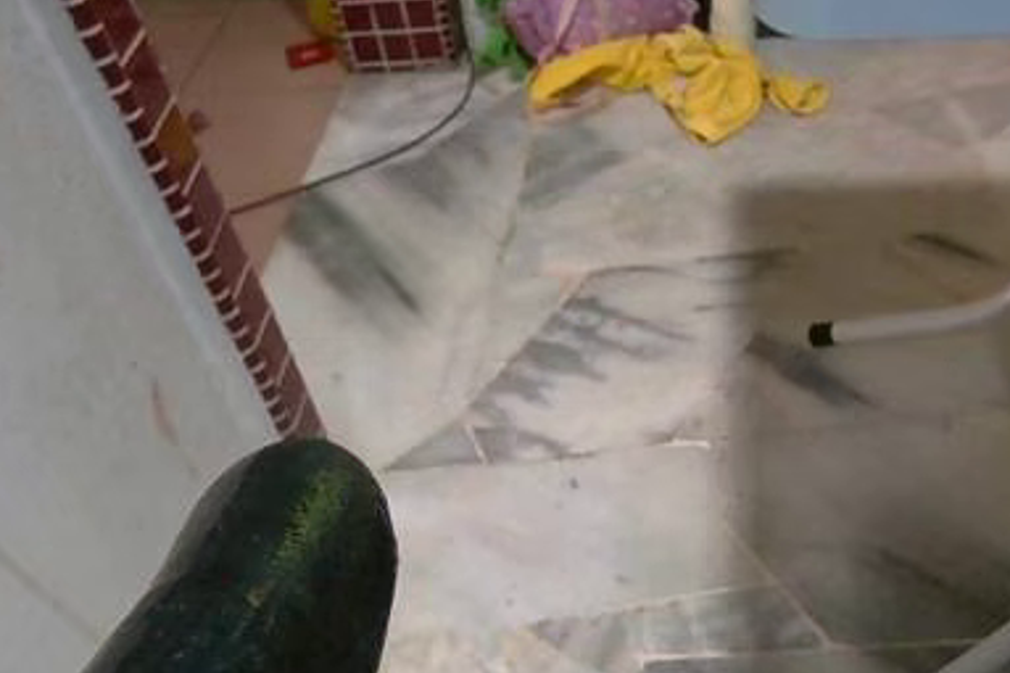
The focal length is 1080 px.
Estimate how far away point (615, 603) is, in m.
0.987
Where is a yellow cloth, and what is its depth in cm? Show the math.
Location: (710, 80)
Edges: (562, 57), (815, 110)
Size in the image = √((815 − 562)² + (110 − 57)²) = 258 px
Physical size ≈ 36.4 cm
Depth = focal length × physical size ÷ size in the image = 1080 × 36.4 ÷ 258 = 152.4 cm
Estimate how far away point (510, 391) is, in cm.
116.0
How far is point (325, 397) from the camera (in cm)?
116.8
